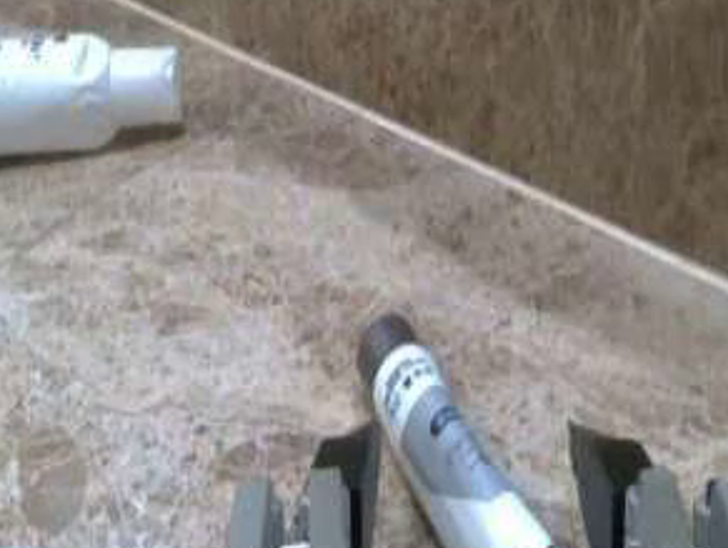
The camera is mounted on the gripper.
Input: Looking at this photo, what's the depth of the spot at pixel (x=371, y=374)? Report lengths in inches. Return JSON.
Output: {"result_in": 9.9}
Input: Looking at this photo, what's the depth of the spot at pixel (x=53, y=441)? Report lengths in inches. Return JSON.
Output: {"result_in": 10.4}
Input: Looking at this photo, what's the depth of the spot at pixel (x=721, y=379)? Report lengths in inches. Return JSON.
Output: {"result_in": 9.8}
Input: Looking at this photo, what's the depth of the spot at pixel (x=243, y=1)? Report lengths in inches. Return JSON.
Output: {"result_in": 15.8}
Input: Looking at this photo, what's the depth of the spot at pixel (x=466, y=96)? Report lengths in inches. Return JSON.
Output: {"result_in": 12.7}
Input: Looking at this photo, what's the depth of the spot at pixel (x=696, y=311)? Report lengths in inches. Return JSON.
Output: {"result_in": 10.5}
